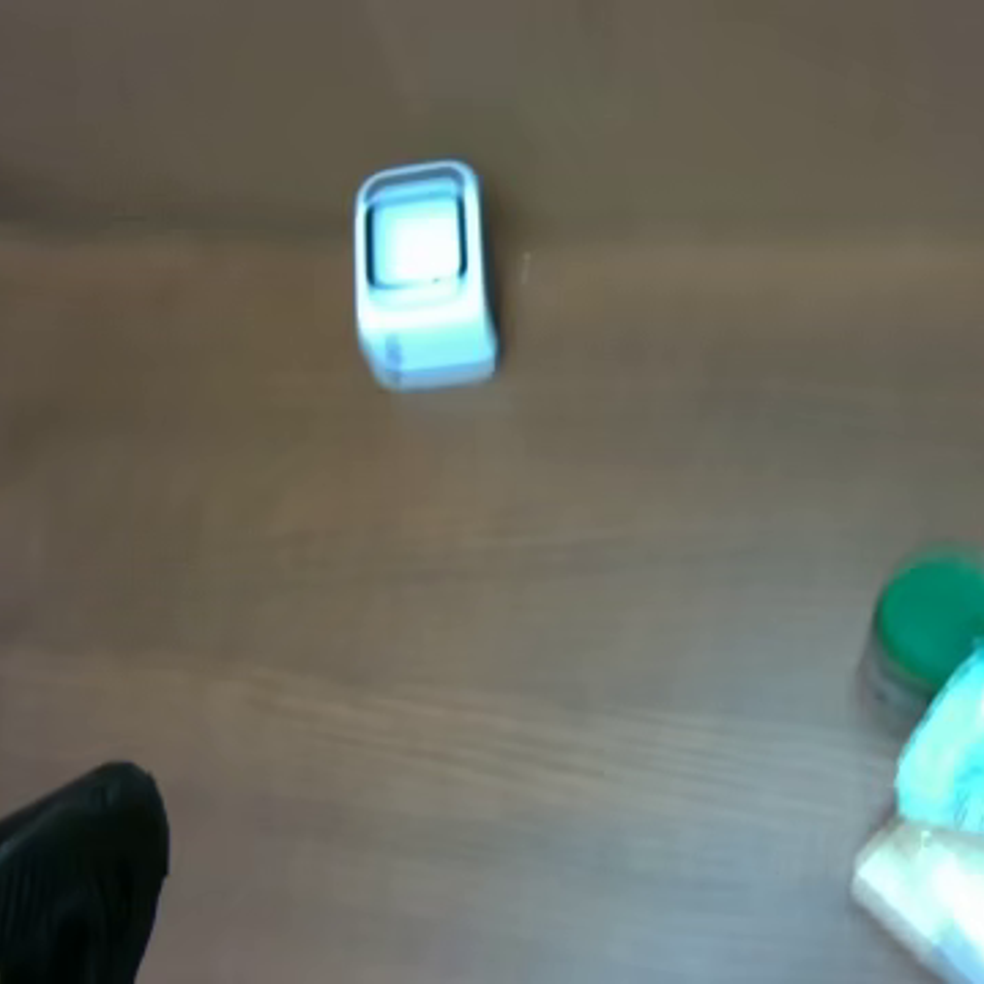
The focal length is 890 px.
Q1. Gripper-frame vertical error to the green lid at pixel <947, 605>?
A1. down: 15.0 cm

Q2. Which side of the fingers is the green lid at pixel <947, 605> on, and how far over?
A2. right: 16.2 cm

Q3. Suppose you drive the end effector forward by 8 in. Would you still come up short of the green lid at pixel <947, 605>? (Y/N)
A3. Y

